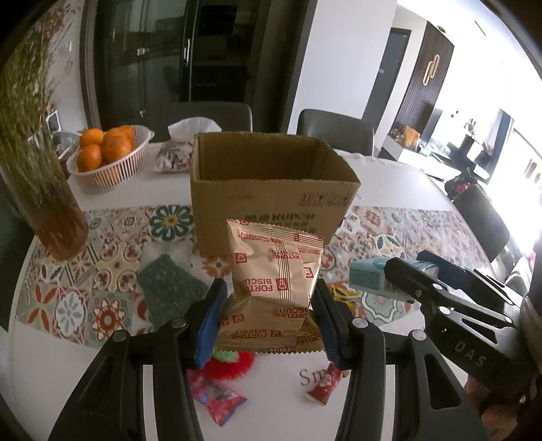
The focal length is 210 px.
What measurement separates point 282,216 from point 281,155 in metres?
0.146

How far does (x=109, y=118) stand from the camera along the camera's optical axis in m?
1.083

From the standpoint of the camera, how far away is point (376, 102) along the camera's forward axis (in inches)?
94.54

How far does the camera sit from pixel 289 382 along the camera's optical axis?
225 mm

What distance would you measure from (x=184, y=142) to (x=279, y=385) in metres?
0.527

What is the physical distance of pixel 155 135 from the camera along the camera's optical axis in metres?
0.543

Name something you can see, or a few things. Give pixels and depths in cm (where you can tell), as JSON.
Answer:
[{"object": "red sachet", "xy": [324, 387], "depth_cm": 20.9}, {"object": "open cardboard box", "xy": [271, 200], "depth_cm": 25.7}, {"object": "yellow toy", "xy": [342, 295]}, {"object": "green knit glove", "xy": [168, 288], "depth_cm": 25.8}, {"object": "pink packet", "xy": [217, 400], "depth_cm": 18.1}]

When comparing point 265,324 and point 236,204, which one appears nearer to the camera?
point 265,324

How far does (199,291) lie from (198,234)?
0.081 meters

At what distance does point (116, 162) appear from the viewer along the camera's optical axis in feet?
1.156

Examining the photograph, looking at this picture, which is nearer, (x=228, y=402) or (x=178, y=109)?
(x=228, y=402)

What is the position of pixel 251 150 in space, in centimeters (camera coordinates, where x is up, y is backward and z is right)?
(14.2, -34.9, -2.9)

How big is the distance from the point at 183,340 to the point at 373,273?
0.476 ft

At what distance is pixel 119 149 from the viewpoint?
0.348m

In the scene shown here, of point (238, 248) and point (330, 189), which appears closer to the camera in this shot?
point (238, 248)

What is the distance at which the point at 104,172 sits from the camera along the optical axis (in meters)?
0.351

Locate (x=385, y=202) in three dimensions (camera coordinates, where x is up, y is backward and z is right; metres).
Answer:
(0.083, -0.533, 0.339)

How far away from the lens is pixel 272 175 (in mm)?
399
